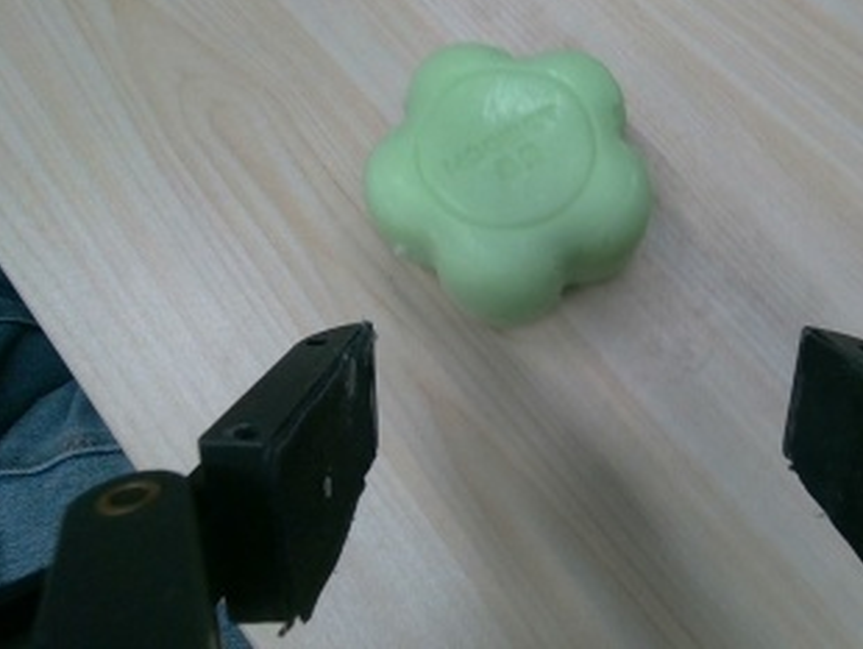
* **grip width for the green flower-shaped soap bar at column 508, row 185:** 6.0 centimetres
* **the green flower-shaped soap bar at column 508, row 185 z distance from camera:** 12.9 centimetres
